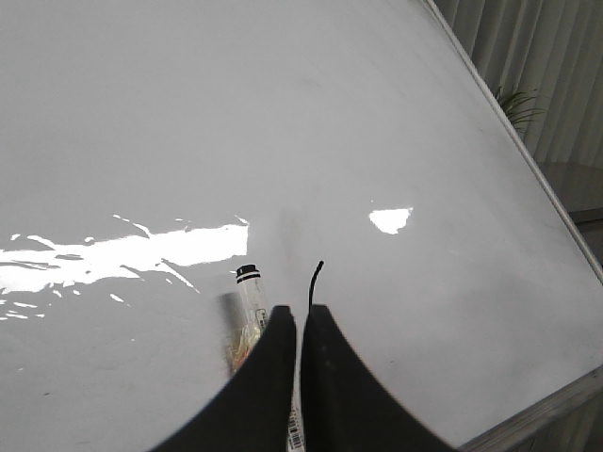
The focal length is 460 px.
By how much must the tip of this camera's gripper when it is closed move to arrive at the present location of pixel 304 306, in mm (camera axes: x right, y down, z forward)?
(2, 37, 209)

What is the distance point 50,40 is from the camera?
33.6 centimetres

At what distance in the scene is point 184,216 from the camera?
31.7 centimetres

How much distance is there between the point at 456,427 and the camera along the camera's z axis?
0.345 m

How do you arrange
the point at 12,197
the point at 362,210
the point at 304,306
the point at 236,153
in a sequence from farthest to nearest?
the point at 362,210 → the point at 236,153 → the point at 304,306 → the point at 12,197

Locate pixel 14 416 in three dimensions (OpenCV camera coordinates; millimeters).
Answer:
(-136, 99, 221)

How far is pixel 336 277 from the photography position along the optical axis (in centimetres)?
35.3

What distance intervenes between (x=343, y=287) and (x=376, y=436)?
28.9 centimetres

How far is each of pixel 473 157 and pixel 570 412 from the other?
27.2cm

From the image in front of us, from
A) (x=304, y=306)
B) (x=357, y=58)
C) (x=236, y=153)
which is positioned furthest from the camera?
(x=357, y=58)

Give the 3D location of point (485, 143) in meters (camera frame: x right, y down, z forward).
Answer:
(0.223, -0.078, 0.569)

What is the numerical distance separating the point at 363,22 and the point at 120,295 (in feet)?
1.464

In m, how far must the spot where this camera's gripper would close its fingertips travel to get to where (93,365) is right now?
0.178

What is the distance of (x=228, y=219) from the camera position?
33.3 centimetres

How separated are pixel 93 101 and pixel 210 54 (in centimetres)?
12.2

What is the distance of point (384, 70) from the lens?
54.0cm

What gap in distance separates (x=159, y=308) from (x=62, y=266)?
5.9 cm

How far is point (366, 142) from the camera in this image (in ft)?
1.493

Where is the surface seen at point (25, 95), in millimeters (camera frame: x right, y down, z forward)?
(-180, -73, 305)

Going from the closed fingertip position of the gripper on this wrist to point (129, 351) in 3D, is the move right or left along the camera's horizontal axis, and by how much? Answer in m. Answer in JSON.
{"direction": "left", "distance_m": 0.095}

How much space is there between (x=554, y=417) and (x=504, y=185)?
0.813 ft

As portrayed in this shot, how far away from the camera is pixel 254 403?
0.236 feet

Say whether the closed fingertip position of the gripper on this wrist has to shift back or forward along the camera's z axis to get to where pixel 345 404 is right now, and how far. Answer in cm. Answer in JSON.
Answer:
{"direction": "back", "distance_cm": 4.4}

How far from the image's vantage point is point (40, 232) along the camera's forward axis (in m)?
0.268

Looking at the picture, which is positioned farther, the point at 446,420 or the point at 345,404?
the point at 446,420

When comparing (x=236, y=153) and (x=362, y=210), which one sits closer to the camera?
(x=236, y=153)

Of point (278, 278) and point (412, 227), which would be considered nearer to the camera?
point (278, 278)
